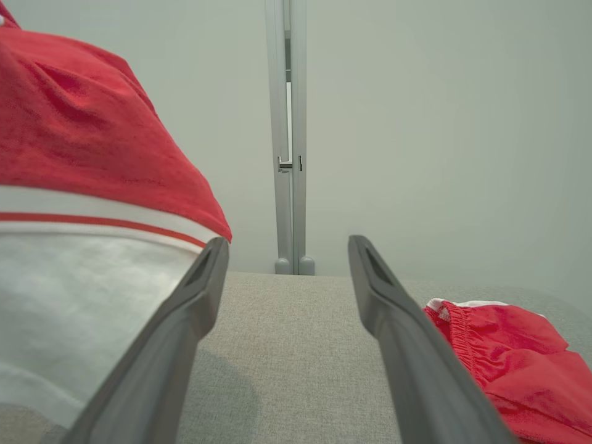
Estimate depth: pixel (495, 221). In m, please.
It's about 0.688 m away.
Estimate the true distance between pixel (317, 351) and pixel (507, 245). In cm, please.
Roughly 60.4 cm in a straight line.
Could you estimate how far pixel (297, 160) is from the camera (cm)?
Somewhere near 67.9 cm.
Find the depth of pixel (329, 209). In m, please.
It's roughly 0.713 m from the lens.
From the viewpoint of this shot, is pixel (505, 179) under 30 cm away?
no
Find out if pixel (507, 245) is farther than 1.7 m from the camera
no
